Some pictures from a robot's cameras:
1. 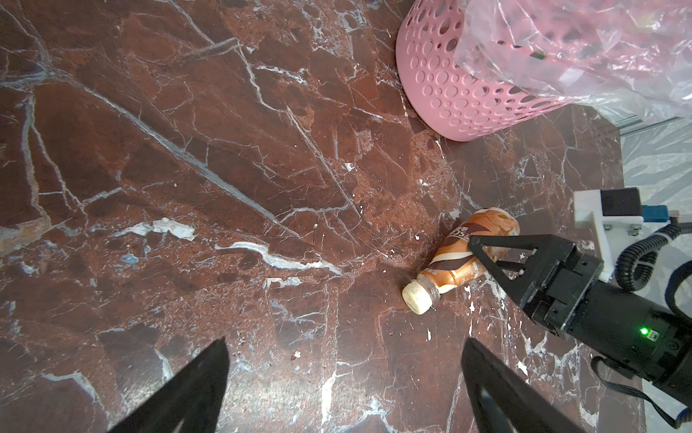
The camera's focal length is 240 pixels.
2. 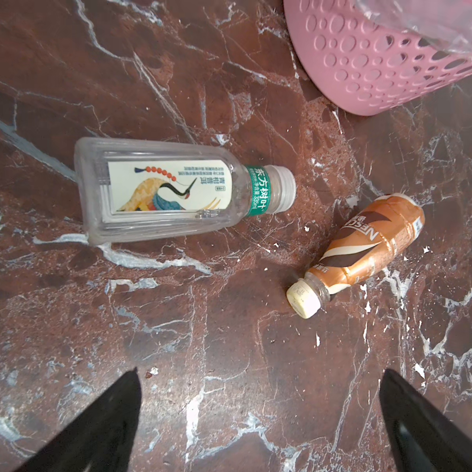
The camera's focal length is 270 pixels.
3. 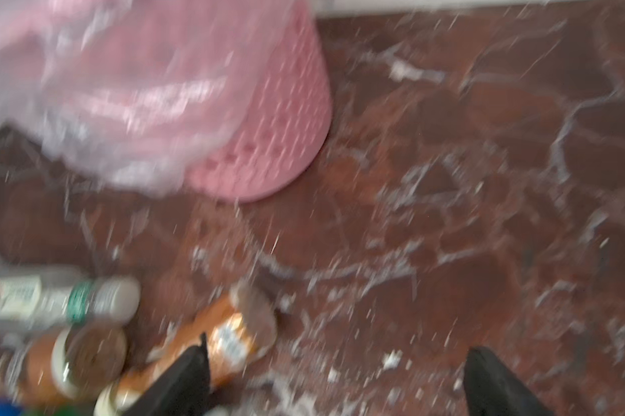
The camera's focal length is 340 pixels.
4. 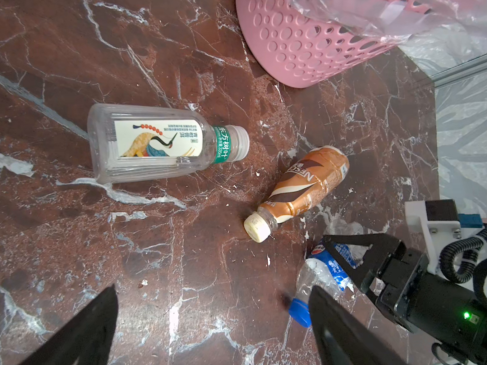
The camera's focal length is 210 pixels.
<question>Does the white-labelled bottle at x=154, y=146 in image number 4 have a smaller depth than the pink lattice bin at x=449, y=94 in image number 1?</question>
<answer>yes</answer>
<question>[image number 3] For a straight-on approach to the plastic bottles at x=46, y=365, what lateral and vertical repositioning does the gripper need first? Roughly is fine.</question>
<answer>9 inches left; 7 inches down</answer>
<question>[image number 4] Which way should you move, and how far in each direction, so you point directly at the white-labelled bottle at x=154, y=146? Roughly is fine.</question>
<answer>2 inches left; 1 inch up</answer>
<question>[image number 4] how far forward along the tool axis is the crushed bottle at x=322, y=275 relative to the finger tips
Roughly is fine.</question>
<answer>6 inches</answer>
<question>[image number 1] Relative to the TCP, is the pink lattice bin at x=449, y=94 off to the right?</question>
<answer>yes</answer>
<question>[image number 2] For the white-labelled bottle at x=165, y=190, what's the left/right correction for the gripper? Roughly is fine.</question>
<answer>2 inches left</answer>
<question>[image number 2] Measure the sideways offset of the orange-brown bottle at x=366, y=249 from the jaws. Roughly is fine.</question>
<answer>4 inches right</answer>
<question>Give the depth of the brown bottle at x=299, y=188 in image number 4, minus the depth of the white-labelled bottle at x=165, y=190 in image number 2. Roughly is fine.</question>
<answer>4 inches</answer>
